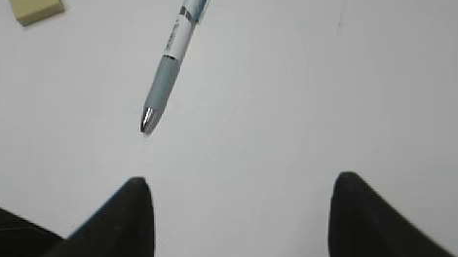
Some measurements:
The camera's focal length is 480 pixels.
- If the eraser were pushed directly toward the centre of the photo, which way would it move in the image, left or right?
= right
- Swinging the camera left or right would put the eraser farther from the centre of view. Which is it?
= right
